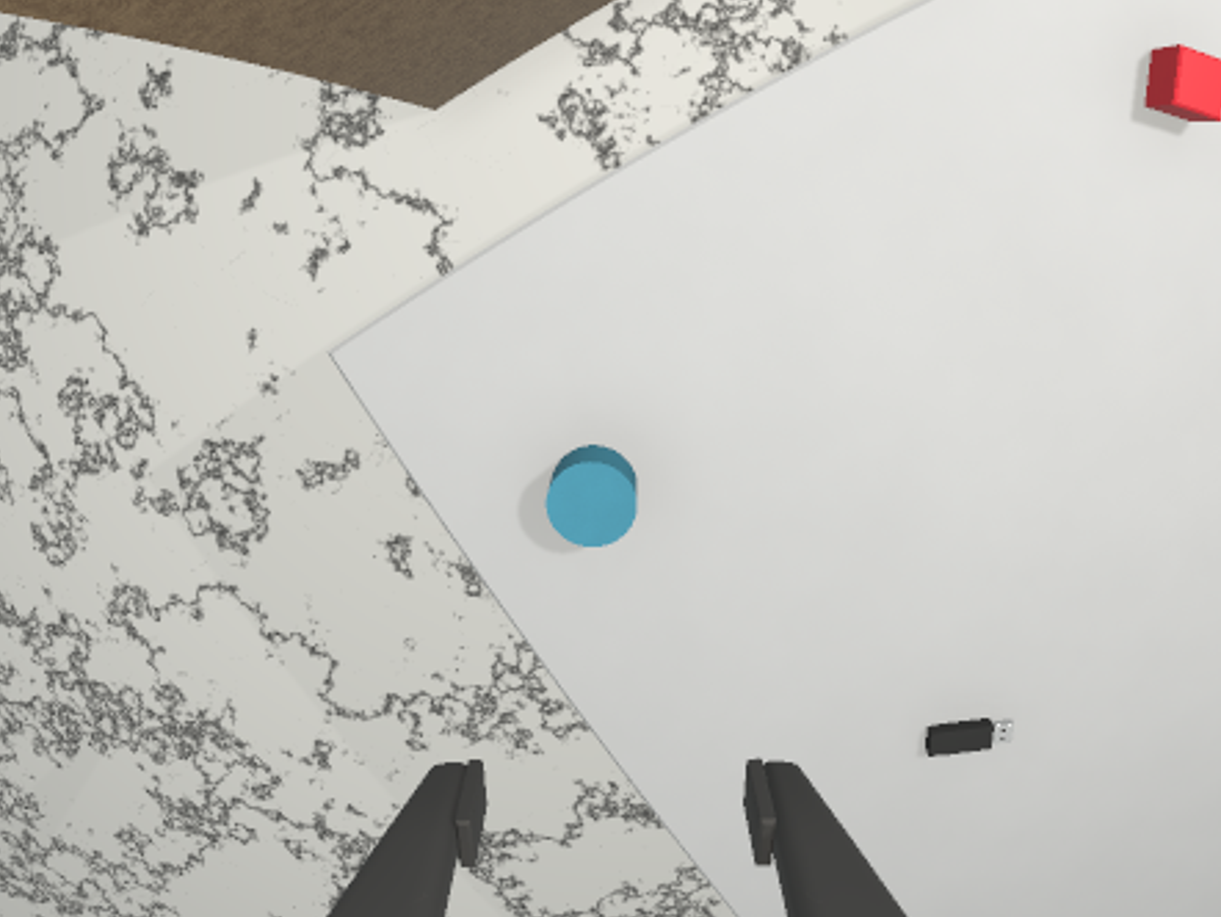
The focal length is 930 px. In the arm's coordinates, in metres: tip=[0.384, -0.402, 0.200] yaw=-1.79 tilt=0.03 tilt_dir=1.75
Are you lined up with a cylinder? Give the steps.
Cylinder: pixel (592, 495)
Where the gripper would land: (628, 379)
Offset right in the picture ≈ -0.015 m
Offset up in the picture ≈ -0.044 m
Picture right, in the arm's axes = (cos(yaw), sin(yaw)) = (cos(-1.79), sin(-1.79)) = (-0.217, -0.976)
Picture up, in the arm's axes = (-sin(yaw), cos(yaw)) = (0.976, -0.217)
Move = offset right × picture right + offset up × picture up = -0.015 × (-0.217, -0.976) + (-0.044) × (0.976, -0.217) = (-0.040, 0.024) m
New position = tip + move = (0.384, -0.402) + (-0.040, 0.024) = (0.344, -0.378) m
Length of the move = √((-0.040)² + 0.024²) = 0.047 m
Lined up (within 0.02 m)? 0.047 ≥ 0.02, so no
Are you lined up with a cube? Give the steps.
Cube: pixel (1186, 84)
Where the gripper would land: (628, 379)
Offset right in the picture ≈ 0.236 m
Offset up in the picture ≈ 0.139 m
Picture right, in the arm's axes = (cos(yaw), sin(yaw)) = (cos(-1.79), sin(-1.79)) = (-0.217, -0.976)
Picture up, in the arm's axes = (-sin(yaw), cos(yaw)) = (0.976, -0.217)
Move = offset right × picture right + offset up × picture up = 0.236 × (-0.217, -0.976) + 0.139 × (0.976, -0.217) = (0.084, -0.260) m
New position = tip + move = (0.384, -0.402) + (0.084, -0.260) = (0.468, -0.662) m
Length of the move = √(0.084² + (-0.260)²) = 0.273 m
Lined up (within 0.02 m)? 0.273 ≥ 0.02, so no
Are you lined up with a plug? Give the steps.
Plug: pixel (968, 736)
Where the gripper would land: (628, 379)
Offset right in the picture ≈ 0.172 m
Offset up in the picture ≈ -0.181 m
Picture right, in the arm's axes = (cos(yaw), sin(yaw)) = (cos(-1.79), sin(-1.79)) = (-0.217, -0.976)
Picture up, in the arm's axes = (-sin(yaw), cos(yaw)) = (0.976, -0.217)
Move = offset right × picture right + offset up × picture up = 0.172 × (-0.217, -0.976) + (-0.181) × (0.976, -0.217) = (-0.214, -0.129) m
New position = tip + move = (0.384, -0.402) + (-0.214, -0.129) = (0.170, -0.531) m
Length of the move = √((-0.214)² + (-0.129)²) = 0.250 m
Lined up (within 0.02 m)? 0.250 ≥ 0.02, so no
